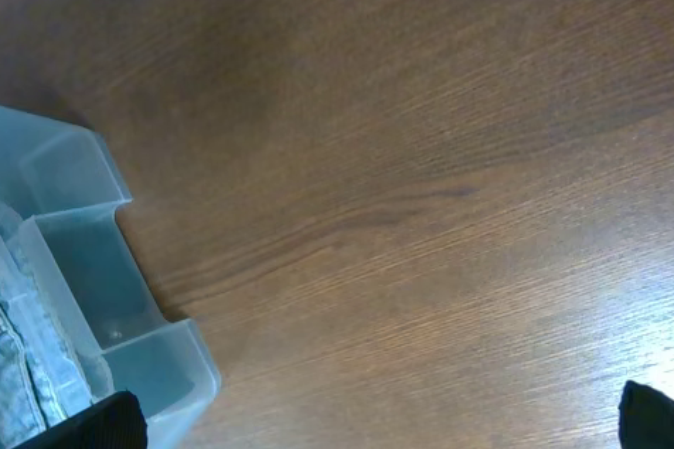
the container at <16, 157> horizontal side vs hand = Left.
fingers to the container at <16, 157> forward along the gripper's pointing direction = 28 cm.
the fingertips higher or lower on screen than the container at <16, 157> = Lower.
